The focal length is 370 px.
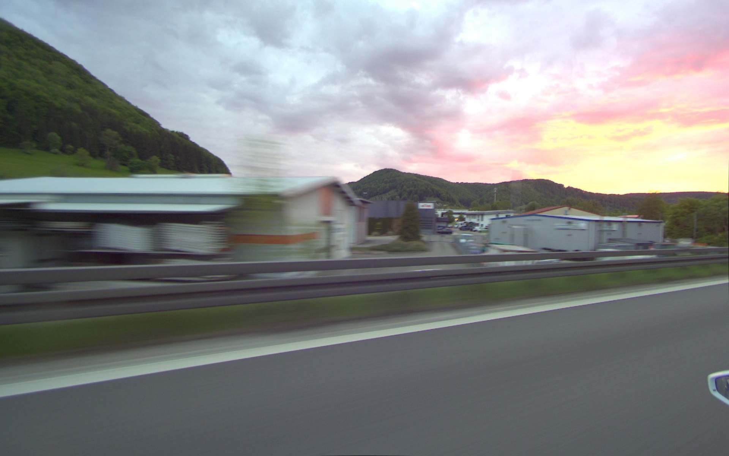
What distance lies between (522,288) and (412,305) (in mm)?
3228

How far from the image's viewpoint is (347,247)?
44.1 meters

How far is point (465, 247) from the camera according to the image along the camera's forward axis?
165 ft

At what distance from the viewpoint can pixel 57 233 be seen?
83.7ft

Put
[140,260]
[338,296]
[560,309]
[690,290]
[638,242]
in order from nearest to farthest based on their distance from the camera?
[338,296] < [560,309] < [690,290] < [140,260] < [638,242]

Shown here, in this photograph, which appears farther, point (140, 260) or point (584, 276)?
point (140, 260)

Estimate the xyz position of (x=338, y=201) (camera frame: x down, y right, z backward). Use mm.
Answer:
(-2945, -3070, -39799)

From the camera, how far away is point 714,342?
17.1 feet

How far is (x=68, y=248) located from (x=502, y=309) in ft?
100

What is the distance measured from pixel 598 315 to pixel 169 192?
80.5 ft

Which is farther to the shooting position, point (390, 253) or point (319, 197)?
point (390, 253)

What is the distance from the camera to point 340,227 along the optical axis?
40.6m

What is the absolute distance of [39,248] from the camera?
80.0 feet

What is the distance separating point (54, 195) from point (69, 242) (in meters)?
4.51

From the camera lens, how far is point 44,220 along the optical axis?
24402 mm

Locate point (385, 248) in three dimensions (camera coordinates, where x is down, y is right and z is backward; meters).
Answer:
(2.51, 2.73, -54.60)

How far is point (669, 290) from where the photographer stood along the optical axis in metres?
9.68

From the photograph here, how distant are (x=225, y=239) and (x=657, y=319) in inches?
852

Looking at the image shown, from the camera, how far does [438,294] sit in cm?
750

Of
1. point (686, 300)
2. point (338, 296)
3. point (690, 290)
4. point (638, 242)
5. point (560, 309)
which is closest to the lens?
point (338, 296)

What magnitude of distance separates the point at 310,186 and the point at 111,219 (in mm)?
12634

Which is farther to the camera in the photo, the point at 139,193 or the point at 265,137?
the point at 139,193

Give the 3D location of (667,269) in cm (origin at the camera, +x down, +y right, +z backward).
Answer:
(124, 989, -1232)
